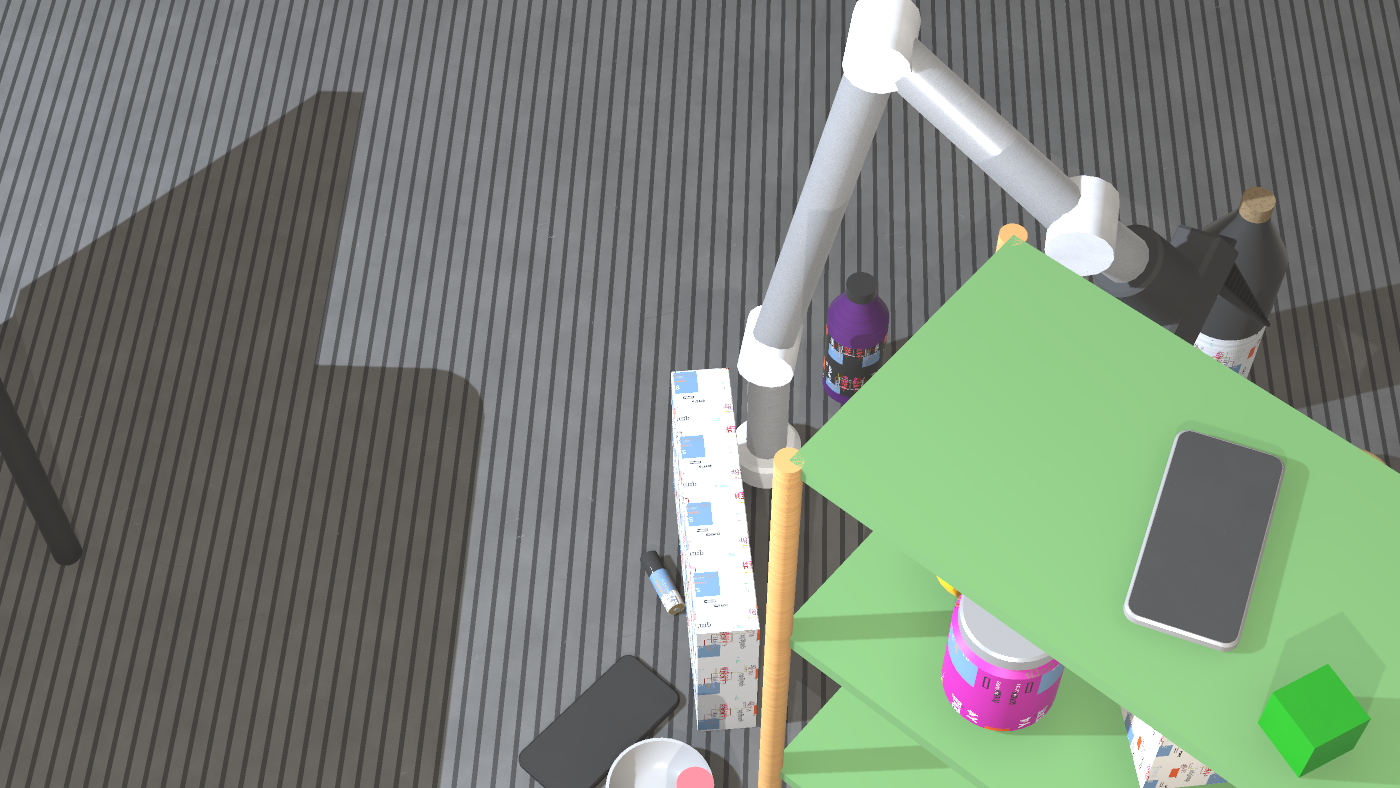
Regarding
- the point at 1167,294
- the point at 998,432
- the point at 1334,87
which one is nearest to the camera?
the point at 998,432

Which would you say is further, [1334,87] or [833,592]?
[1334,87]

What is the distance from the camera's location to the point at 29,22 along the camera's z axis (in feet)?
8.063

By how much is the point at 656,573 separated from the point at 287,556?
0.363 m

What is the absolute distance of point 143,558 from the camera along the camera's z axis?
2.040 meters

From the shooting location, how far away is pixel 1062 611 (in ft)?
4.057

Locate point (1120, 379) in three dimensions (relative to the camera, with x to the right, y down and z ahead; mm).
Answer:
(268, -9, 1333)

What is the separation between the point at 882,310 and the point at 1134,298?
43.1 cm

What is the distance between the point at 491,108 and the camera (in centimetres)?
237.8

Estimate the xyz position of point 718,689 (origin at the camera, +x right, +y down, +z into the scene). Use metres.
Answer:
(0.016, 0.264, 1.865)

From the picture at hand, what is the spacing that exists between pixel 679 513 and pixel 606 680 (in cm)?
17.2

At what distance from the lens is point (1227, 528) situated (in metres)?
1.259

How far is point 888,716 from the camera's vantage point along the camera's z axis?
1447mm

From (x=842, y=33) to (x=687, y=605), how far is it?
2.650 feet

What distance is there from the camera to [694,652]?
6.131ft

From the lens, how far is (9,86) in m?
2.399

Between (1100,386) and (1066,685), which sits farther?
(1066,685)

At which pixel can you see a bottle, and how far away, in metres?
(854, 337), 2.048 metres
